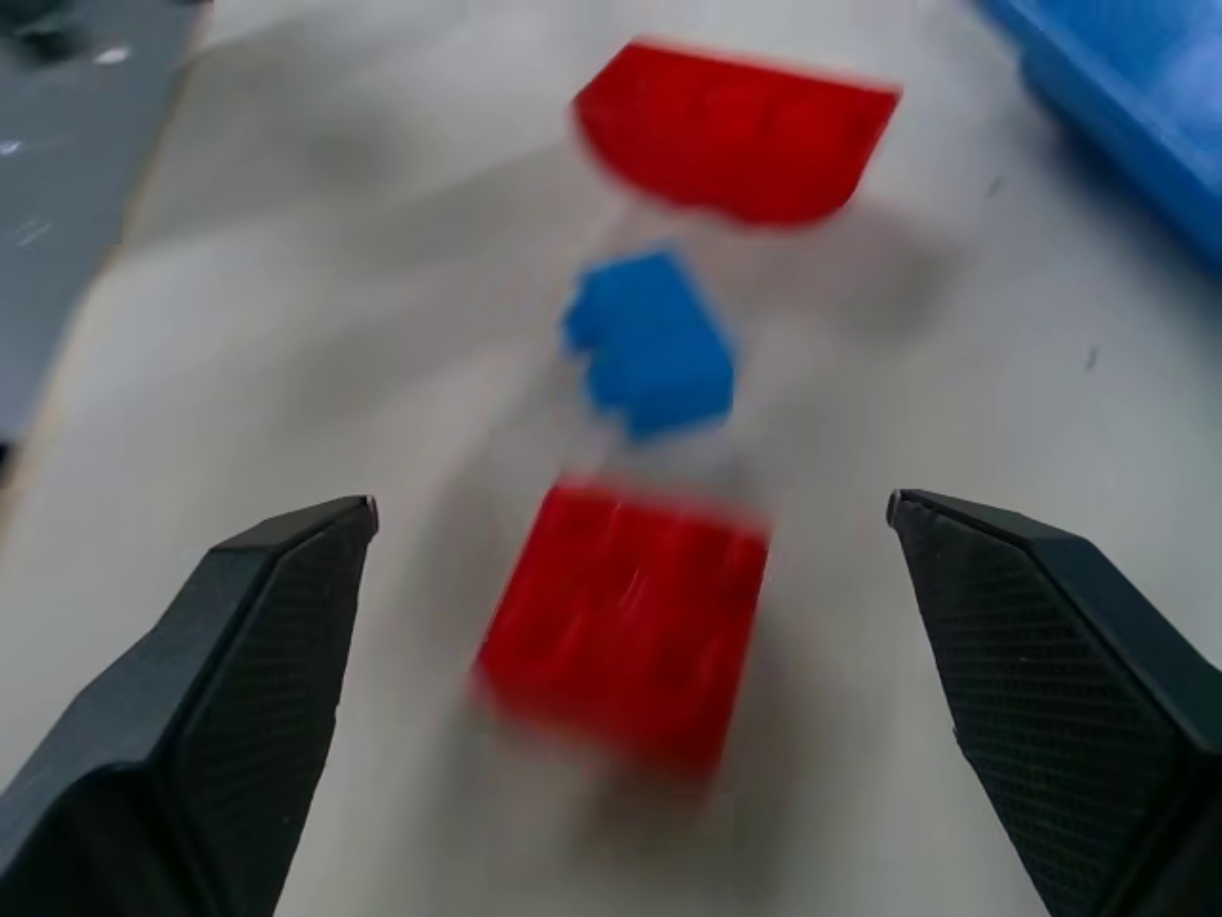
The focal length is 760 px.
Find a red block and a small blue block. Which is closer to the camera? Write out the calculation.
Red block: at (617, 639), depth ≈ 9.4 cm
Small blue block: at (655, 344), depth ≈ 12.6 cm
Compare the depths: 9.4 < 12.6
Closer to the camera: red block
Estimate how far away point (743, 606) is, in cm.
9.6
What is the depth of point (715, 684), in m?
0.090
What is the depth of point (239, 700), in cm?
6.3
